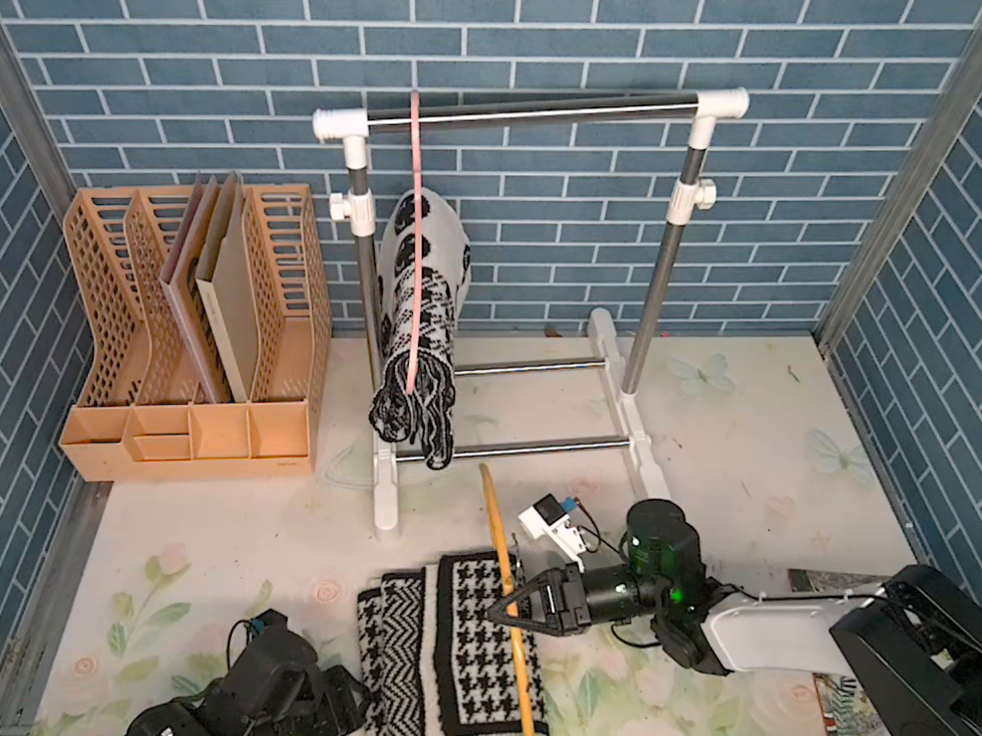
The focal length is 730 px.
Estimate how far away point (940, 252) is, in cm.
100.0
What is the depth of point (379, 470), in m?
1.017
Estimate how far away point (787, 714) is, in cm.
84.9
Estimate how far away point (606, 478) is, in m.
1.056
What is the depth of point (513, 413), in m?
1.132
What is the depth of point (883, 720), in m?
0.494
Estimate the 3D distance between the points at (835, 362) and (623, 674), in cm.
71.9
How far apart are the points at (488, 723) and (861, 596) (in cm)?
41.2
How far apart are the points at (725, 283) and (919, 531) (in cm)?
46.3
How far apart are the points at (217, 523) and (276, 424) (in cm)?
15.8
